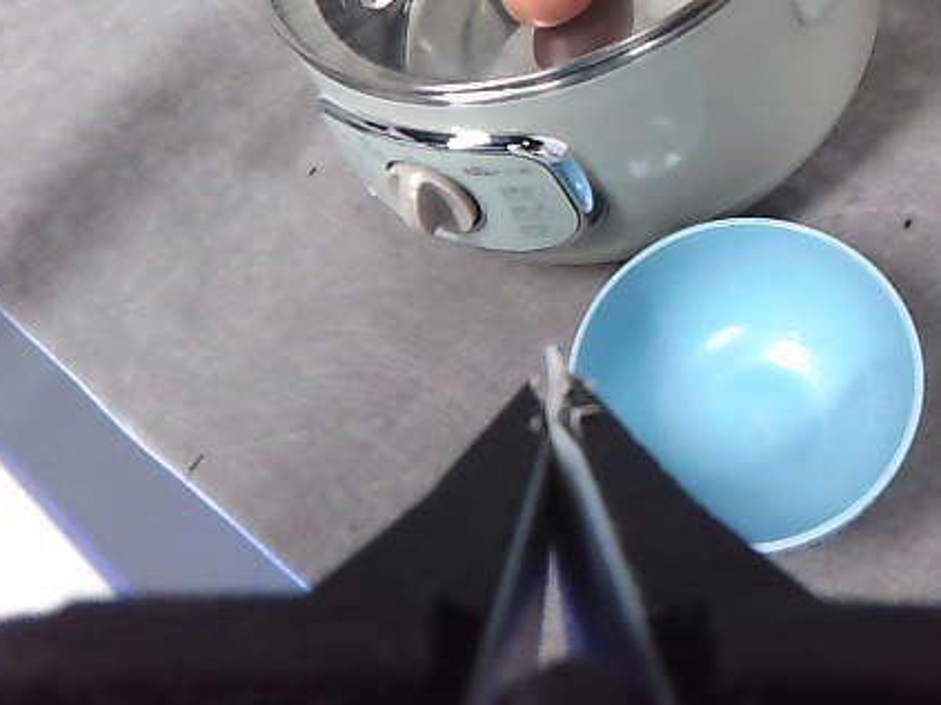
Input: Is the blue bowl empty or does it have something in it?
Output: The blue bowl looks empty.
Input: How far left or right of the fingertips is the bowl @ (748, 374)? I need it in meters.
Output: Right 0.076 metres
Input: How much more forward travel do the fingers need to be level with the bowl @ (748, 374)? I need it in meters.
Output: 0.225 metres
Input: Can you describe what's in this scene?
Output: A pale green round appliance with a knob on its front sits on a grey surface, with something rounded and orange-brown visible at its top. A light blue bowl is next to it. The dark jaws of a gripper reach in from the bottom of the view.
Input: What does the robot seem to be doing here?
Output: It seems to be working around a small kitchen appliance and a bowl, perhaps to move food between them, though the exact task isn't clear.
